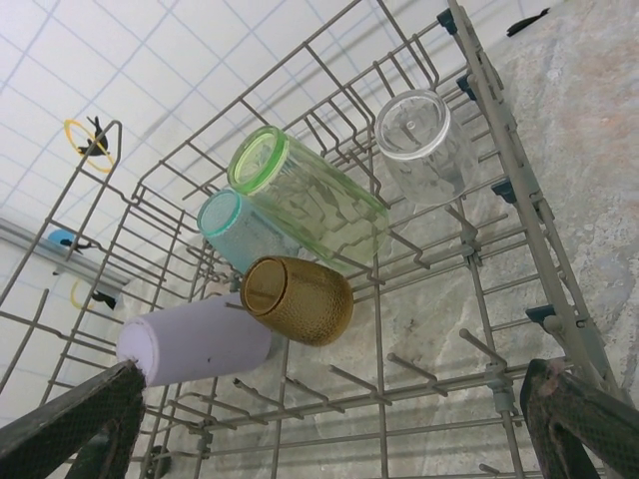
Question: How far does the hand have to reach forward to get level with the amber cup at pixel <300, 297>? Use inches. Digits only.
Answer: 7.1

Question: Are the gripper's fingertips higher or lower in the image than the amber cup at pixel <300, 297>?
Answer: lower

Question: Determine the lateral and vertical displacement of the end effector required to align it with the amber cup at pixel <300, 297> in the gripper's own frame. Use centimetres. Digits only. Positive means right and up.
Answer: -2.2, -9.8

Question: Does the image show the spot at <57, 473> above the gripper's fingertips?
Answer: no

